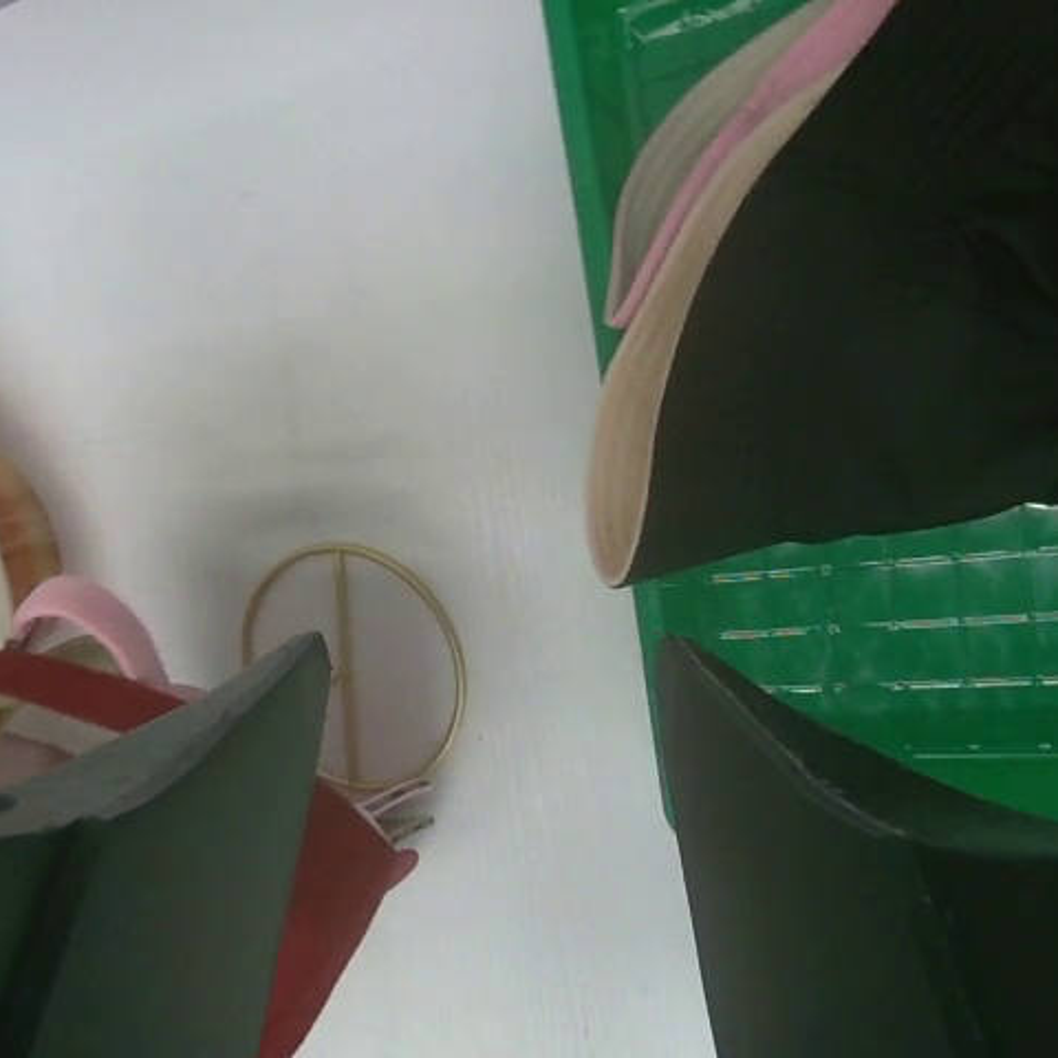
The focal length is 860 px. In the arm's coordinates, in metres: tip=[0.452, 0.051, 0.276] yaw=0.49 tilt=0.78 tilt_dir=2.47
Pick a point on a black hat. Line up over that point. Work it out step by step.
Black hat: pixel (937, 331)
Going straight down, the gripper lands at: (657, 514)
Error right in the picture ≈ 0.087 m
Error up in the picture ≈ 0.061 m
Picture right, in the arm's axes = (cos(yaw), sin(yaw)) = (cos(0.49), sin(0.49)) = (0.882, 0.471)
Picture up, in the arm's axes = (-sin(yaw), cos(yaw)) = (-0.471, 0.882)
Move = error right × picture right + error up × picture up = 0.087 × (0.882, 0.471) + 0.061 × (-0.471, 0.882) = (0.048, 0.095) m
New position = tip + move = (0.452, 0.051) + (0.048, 0.095) = (0.500, 0.146) m
Length of the move = √(0.048² + 0.095²) = 0.106 m
Lined up already (within 0.02 m)? 0.106 ≥ 0.02, so no
